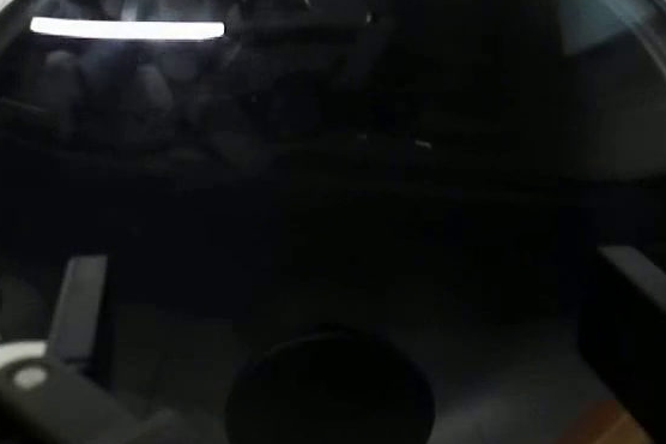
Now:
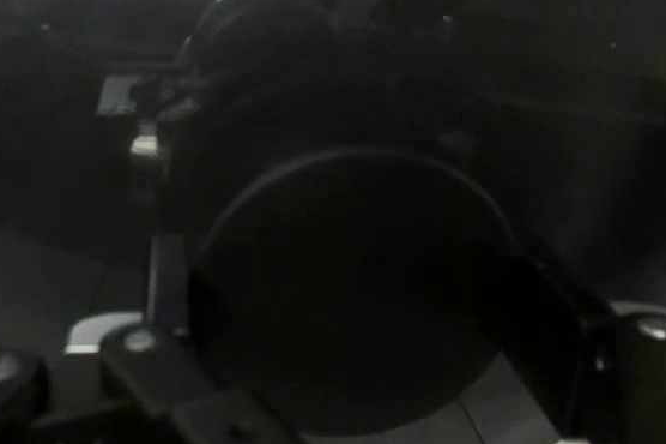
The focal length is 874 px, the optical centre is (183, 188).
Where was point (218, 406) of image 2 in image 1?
on the gripper
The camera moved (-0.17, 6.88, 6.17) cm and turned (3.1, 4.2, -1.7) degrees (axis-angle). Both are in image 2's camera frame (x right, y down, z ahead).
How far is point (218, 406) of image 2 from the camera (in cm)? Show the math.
In image 1: it moves with the camera, so can't triangulate
Depth by eye ~ 9.7 cm
